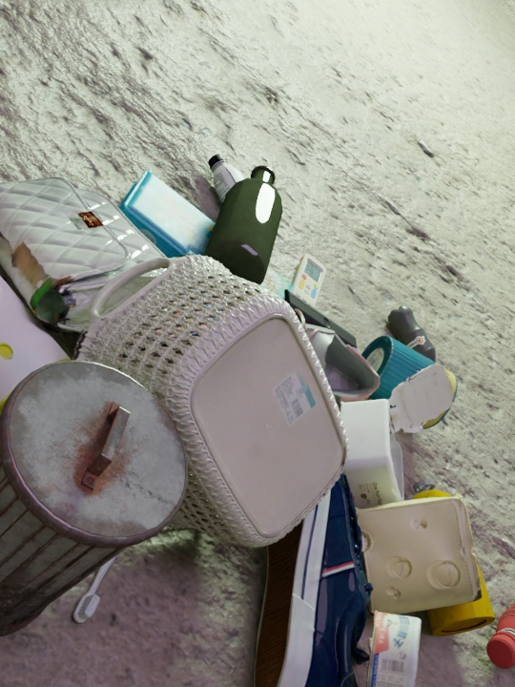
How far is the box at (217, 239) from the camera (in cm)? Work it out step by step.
Edge pixels: (120, 208), (282, 208)
Real span ≈ 19.0 cm
Span in pixels = 282 - 120 = 162 px
Focal length ≈ 880 px
Depth = focal length * real span / span in pixels = 880 * 19.0 / 162 = 103.2 cm
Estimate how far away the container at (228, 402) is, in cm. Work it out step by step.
Edge pixels: (137, 263), (292, 529)
Real span ≈ 26.4 cm
Span in pixels = sqrt((292 - 137)^2 + (529 - 263)^2) = 308 px
Depth = focal length * real span / span in pixels = 880 * 26.4 / 308 = 75.4 cm
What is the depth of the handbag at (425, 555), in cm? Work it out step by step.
Edge pixels: (410, 499), (428, 610)
Real span ≈ 11.5 cm
Span in pixels = sqrt((428 - 410)^2 + (610 - 499)^2) = 112 px
Depth = focal length * real span / span in pixels = 880 * 11.5 / 112 = 90.4 cm
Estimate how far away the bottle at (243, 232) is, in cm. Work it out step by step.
Edge pixels: (267, 167), (231, 272)
Real span ≈ 12.9 cm
Span in pixels = sqrt((267 - 231)^2 + (272 - 167)^2) = 111 px
Depth = focal length * real span / span in pixels = 880 * 12.9 / 111 = 102.3 cm
